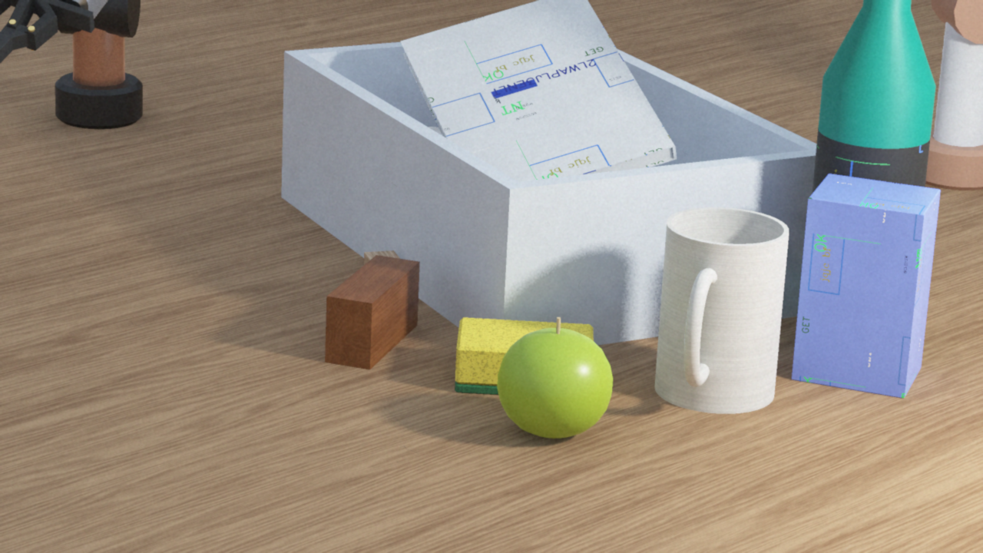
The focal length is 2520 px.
**How far does the book at (538, 93) lie from the point of view of this shot?**
6.1 ft

**Estimate depth: the mug at (720, 309).**
5.3 ft

**Which is nearer in depth, the block at (372, 312) or the spot at (54, 111)?**
the block at (372, 312)

**How far into the scene is the box at (865, 285), counting from the camera?**
5.4 ft

**What is the distance between the camera and the spot at (681, 154)?**
6.4 ft

**Is the spot at (865, 363) farther from the camera than the spot at (145, 26), or is it the other way around?**
the spot at (145, 26)

**Does the spot at (424, 110) or the spot at (700, 163) sit farther from the camera?**
the spot at (424, 110)

**Depth reading at the spot at (328, 471)?**
5.0 ft

